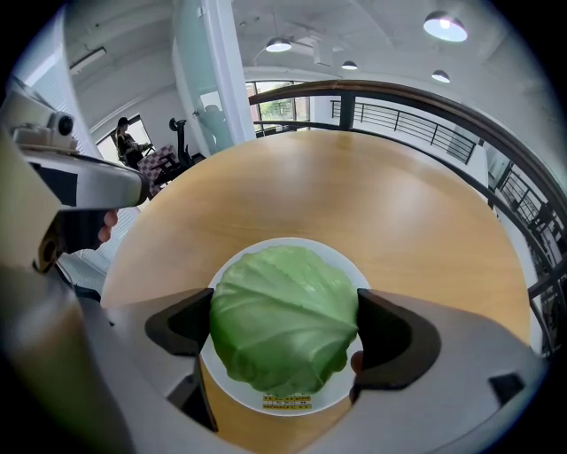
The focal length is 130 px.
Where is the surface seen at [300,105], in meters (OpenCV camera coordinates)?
(0.746, -4.984, 4.507)

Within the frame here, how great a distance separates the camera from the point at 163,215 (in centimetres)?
23.0

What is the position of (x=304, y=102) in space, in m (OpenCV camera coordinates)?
(0.906, -5.157, 4.496)

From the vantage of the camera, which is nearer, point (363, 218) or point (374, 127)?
point (363, 218)

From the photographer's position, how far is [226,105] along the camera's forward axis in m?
0.721

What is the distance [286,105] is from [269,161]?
5.801 meters

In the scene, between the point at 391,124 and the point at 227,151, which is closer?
the point at 227,151

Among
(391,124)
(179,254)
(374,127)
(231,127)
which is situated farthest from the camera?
(374,127)

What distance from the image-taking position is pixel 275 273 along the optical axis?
69 mm

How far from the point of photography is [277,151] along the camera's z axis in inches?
14.16

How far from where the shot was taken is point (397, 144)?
362mm

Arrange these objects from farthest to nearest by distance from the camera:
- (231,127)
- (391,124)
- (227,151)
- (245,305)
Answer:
1. (391,124)
2. (231,127)
3. (227,151)
4. (245,305)

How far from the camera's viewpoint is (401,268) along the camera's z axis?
0.112 m

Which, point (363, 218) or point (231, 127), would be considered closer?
point (363, 218)

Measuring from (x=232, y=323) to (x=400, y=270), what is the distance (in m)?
0.160

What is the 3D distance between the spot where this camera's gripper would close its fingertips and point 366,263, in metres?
0.096

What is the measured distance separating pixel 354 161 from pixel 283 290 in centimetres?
32.1

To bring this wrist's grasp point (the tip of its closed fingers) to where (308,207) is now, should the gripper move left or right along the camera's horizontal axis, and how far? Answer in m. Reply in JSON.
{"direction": "right", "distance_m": 0.044}

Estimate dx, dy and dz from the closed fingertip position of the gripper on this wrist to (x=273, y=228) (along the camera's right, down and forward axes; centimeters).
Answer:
(-0.5, -4.7, 6.3)

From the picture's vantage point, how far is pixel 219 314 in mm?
61

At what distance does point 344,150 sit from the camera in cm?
32.5

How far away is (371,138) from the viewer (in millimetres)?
402

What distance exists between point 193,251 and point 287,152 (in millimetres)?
329

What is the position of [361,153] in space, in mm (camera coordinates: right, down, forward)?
(210, -186, 303)

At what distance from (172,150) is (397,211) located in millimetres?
2679

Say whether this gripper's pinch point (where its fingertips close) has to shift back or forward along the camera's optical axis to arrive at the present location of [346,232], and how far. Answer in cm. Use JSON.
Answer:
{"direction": "forward", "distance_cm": 4.6}

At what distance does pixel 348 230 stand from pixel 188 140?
169.57 inches
